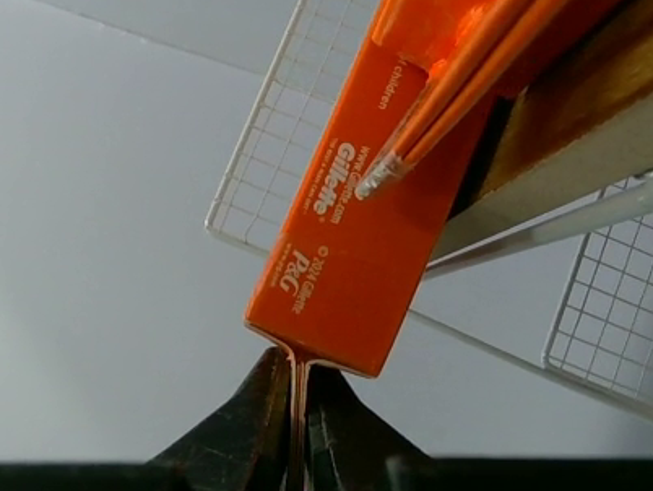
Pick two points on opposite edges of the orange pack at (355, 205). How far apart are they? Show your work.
Physical size: about 2.5 cm
Endpoints: (303, 183), (434, 240)
Size in the image = sqrt((434 - 303)^2 + (240 - 183)^2) = 143 px
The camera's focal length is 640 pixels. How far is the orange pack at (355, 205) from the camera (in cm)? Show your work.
Depth = focal length * physical size / size in the image = 640 * 2.5 / 143 = 11.2 cm
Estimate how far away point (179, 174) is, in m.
0.735
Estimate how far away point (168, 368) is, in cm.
73.5
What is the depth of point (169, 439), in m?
0.735
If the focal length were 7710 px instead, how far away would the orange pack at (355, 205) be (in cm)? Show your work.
Depth = focal length * physical size / size in the image = 7710 * 2.5 / 143 = 134.8 cm
